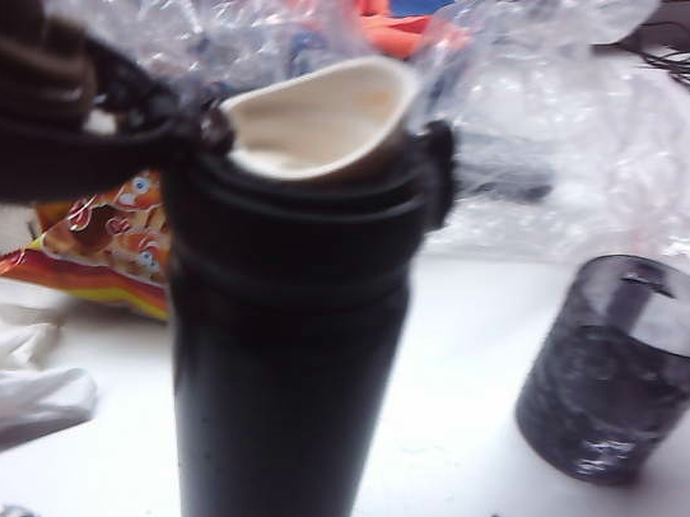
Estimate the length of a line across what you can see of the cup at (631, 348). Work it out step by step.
Physical size ≈ 12.0 cm
Edge pixels: (571, 475), (671, 268)
Apparent size = √((671 − 571)² + (475 − 268)²) = 230 px
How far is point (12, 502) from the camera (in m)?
0.26
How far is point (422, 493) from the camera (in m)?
0.29
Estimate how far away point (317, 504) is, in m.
0.17
